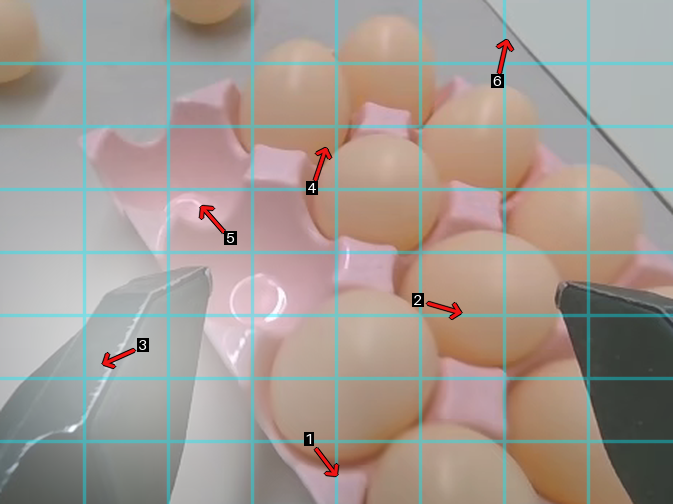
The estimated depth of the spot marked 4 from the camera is 0.194 metres.
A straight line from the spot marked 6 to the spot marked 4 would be 0.160 metres long.
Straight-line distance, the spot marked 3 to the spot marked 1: 0.080 metres.
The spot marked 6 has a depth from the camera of 0.299 metres.
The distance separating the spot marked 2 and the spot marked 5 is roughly 0.094 metres.
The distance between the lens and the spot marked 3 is 0.063 metres.
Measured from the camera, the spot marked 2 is 0.148 metres away.
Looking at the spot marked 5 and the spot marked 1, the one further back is the spot marked 5.
